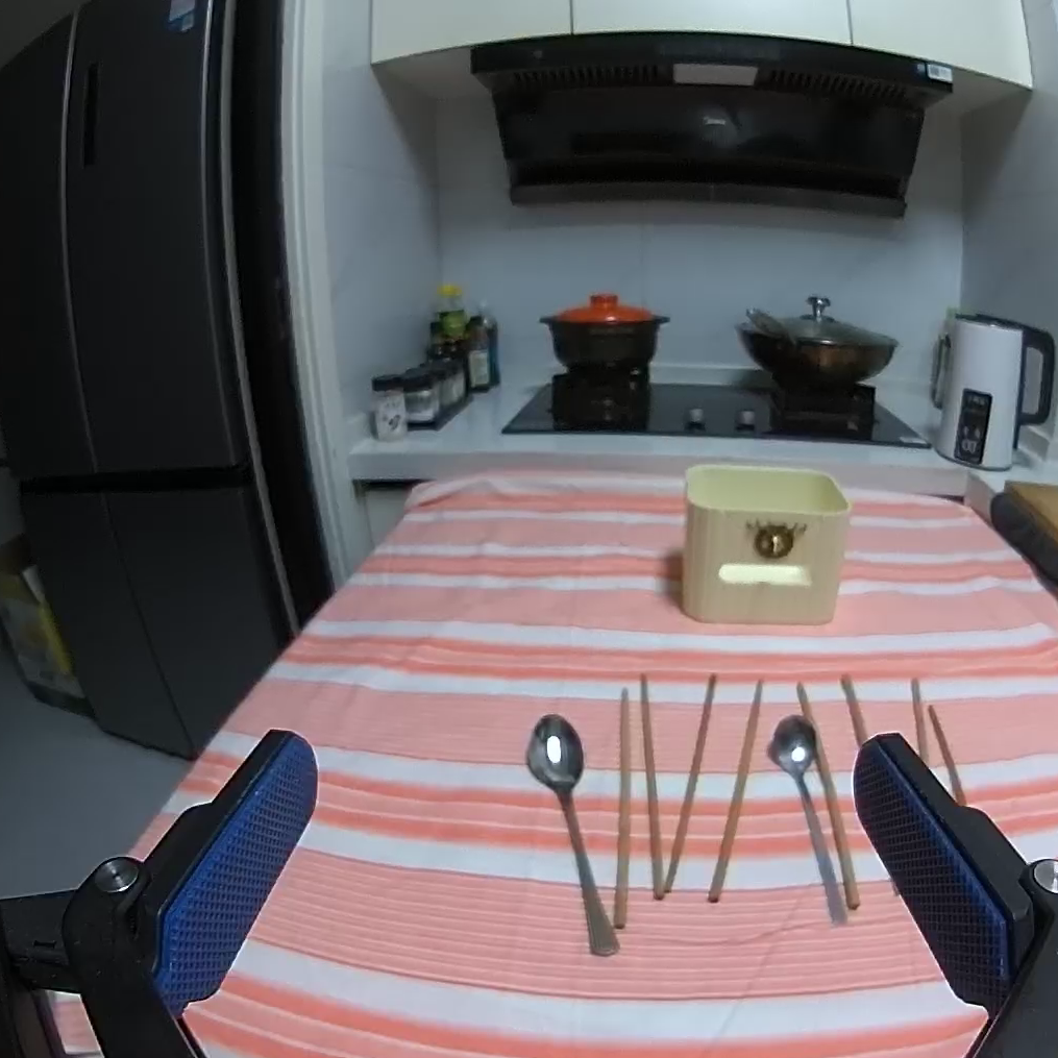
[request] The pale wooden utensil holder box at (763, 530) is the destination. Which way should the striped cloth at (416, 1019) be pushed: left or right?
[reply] right
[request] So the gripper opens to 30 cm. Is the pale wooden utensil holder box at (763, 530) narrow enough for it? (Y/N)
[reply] Y
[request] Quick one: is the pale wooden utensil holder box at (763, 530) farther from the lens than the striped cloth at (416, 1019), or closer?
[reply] farther
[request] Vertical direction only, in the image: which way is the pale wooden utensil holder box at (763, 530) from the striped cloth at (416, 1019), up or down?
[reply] up
